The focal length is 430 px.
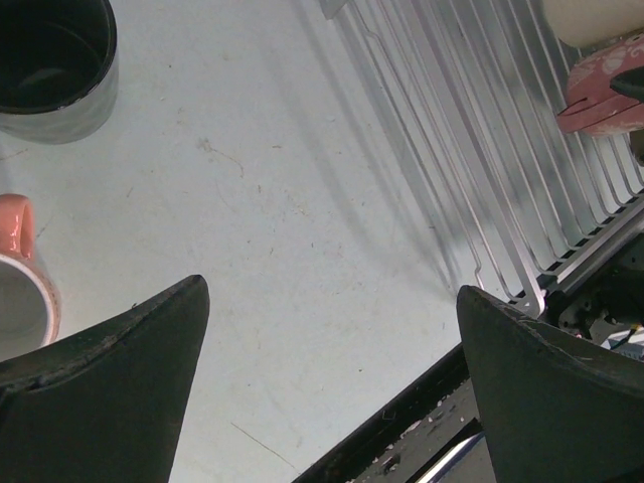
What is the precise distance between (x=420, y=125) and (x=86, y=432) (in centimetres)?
38.0

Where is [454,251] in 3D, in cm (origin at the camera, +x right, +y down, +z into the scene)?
(12.9, 0.9, 41.7)

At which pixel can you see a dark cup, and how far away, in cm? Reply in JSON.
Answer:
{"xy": [17, 60], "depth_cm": 27.7}

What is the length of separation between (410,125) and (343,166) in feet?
0.267

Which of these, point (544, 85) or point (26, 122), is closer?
point (26, 122)

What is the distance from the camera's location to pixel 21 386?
64 mm

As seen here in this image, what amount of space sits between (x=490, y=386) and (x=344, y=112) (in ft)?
0.985

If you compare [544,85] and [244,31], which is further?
[544,85]

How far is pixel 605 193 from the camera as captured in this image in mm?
505

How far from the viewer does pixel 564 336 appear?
3.75 inches

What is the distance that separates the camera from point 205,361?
0.324 metres

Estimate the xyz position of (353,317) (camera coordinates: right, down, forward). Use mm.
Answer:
(28, 66, 373)

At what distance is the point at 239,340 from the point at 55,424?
26.9 cm

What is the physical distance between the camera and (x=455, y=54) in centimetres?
42.2

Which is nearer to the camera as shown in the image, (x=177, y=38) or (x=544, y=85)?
(x=177, y=38)

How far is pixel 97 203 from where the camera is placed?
29.8cm

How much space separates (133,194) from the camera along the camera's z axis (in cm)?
30.7

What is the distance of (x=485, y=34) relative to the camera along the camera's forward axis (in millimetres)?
438
